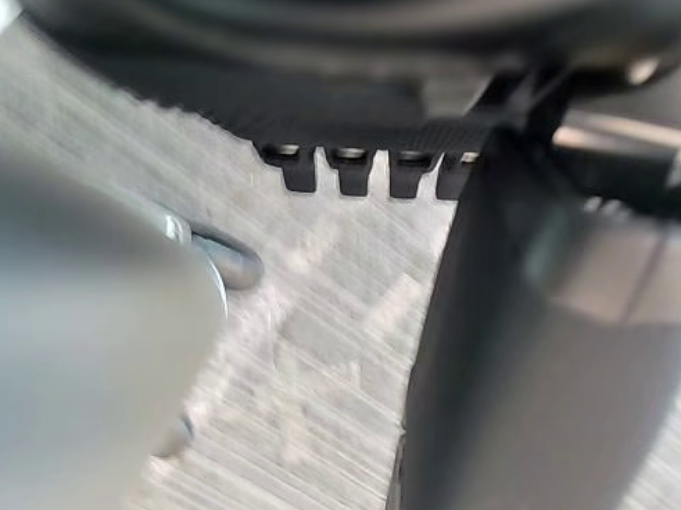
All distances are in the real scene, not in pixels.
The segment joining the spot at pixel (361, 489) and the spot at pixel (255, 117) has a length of 68 centimetres.
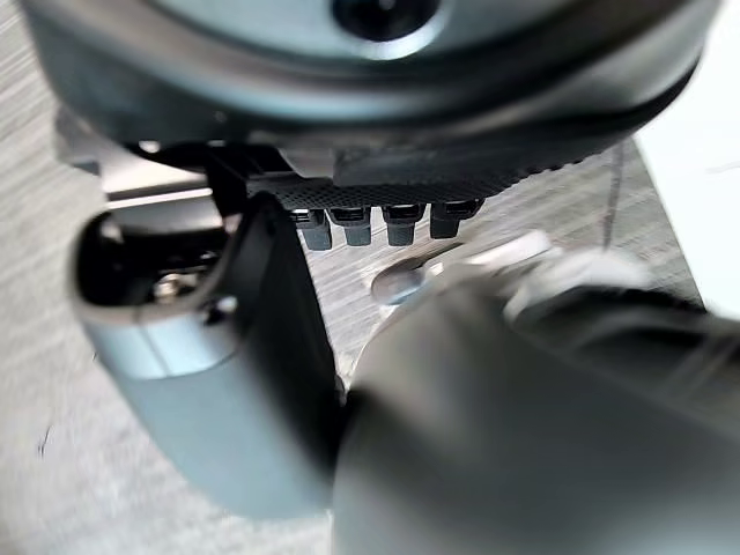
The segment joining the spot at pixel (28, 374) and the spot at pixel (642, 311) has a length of 102 centimetres.
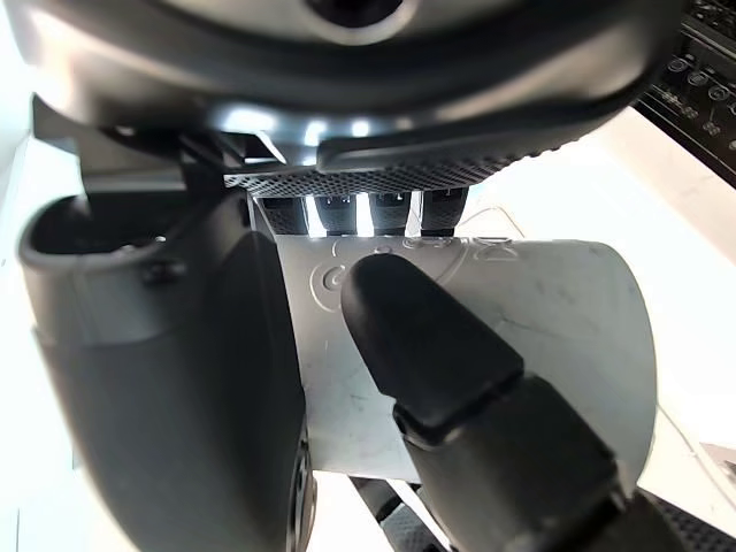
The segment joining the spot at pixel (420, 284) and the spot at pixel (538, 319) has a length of 3 centimetres.
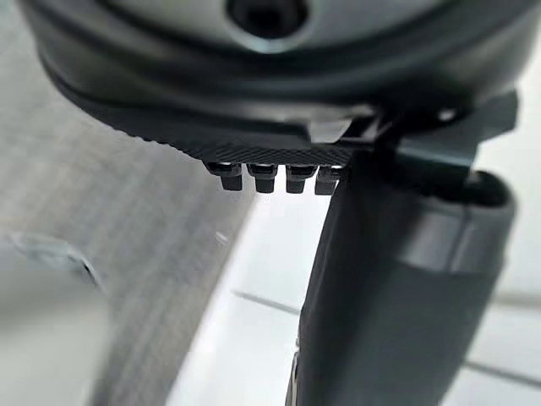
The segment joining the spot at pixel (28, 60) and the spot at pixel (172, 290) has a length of 58 centimetres.
